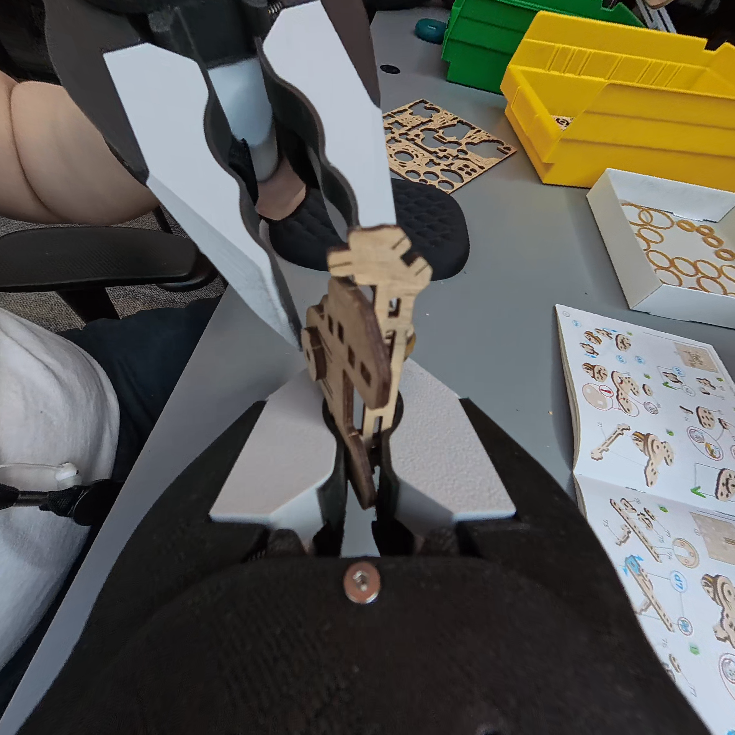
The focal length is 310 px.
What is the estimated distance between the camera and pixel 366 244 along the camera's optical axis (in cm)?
5.2

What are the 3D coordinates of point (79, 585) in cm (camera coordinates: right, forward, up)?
(-13.8, 14.7, -10.4)

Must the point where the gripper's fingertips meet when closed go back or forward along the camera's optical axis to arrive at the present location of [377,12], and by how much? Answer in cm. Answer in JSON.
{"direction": "forward", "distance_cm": 52.2}

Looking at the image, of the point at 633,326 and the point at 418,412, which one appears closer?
the point at 418,412

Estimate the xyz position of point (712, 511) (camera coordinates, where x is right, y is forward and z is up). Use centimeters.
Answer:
(22.4, 20.0, -9.3)

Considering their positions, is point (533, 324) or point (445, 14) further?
point (445, 14)

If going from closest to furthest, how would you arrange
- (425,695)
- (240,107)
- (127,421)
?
(425,695)
(240,107)
(127,421)

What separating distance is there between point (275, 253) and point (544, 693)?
11.45 inches

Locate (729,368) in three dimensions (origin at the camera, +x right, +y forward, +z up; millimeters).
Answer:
(309, 263, 0)

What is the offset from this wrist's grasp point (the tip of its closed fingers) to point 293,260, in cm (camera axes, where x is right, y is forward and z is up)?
(-6.2, 11.2, 7.8)

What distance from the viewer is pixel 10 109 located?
23.2 centimetres

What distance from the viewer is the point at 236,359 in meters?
0.215

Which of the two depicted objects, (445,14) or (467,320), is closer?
(467,320)

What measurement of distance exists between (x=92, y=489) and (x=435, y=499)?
0.264m

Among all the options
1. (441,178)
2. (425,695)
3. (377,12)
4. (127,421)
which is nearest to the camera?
(425,695)

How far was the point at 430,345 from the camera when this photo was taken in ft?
0.793

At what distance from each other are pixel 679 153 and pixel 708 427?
0.331 meters

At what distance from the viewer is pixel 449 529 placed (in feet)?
0.200

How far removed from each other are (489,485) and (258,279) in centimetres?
8.1

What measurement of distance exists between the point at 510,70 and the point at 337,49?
0.486 metres

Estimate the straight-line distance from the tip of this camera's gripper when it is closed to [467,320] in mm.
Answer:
137

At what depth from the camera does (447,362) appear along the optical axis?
0.771 feet

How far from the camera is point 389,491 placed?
0.074 m

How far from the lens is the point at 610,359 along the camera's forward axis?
0.246 m

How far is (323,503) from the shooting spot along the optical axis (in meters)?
0.071

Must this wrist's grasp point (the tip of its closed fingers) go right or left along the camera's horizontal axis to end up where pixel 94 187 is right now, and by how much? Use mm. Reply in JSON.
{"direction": "left", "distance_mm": 217}
